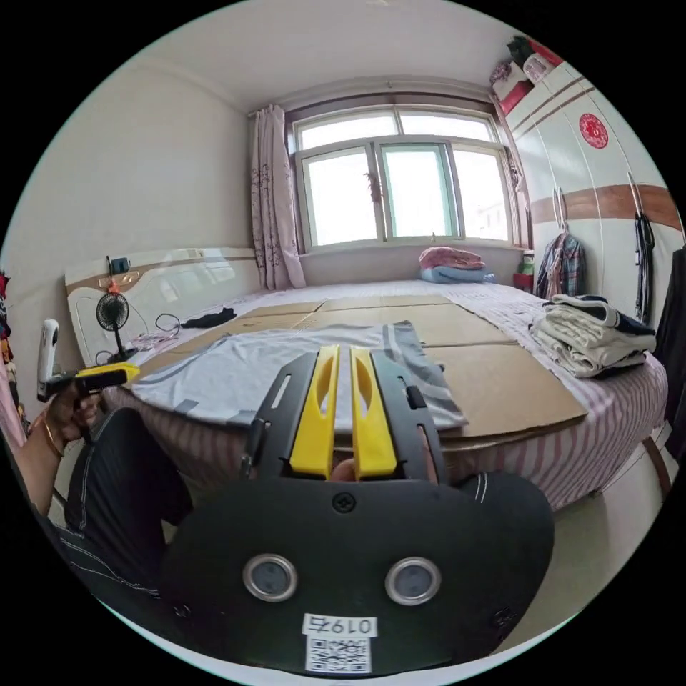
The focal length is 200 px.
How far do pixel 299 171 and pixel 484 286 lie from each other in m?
4.060

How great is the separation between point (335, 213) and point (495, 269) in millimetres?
3239

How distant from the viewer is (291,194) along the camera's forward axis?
300.9 cm

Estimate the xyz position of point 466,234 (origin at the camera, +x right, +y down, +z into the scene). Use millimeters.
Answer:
(2410, -2291, 3114)

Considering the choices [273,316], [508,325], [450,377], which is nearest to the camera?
[450,377]

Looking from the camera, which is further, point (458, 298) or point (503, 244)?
point (503, 244)

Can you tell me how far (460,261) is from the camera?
2420 mm

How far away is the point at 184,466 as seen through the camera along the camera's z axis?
0.545 m

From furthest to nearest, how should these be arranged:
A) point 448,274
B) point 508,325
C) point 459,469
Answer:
point 448,274 > point 508,325 > point 459,469

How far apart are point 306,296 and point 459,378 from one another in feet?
7.350

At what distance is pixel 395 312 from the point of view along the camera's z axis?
1.221 metres

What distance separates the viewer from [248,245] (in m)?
3.208

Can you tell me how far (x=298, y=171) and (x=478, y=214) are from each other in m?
3.732

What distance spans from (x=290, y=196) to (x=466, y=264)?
3.195 metres

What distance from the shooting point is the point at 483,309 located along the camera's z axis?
1226 millimetres

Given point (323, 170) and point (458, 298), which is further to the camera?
point (323, 170)

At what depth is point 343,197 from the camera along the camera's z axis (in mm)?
3306

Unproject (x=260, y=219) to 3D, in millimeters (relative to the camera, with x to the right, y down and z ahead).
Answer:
(-1527, -2453, 3108)

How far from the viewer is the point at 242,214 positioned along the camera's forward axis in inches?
117.18

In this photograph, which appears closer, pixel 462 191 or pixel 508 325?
pixel 508 325

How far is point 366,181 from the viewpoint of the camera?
3079 mm

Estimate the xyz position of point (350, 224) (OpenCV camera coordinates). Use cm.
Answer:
(15.6, -247.7, 349.6)

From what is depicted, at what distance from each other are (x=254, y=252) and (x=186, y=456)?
3.731 metres
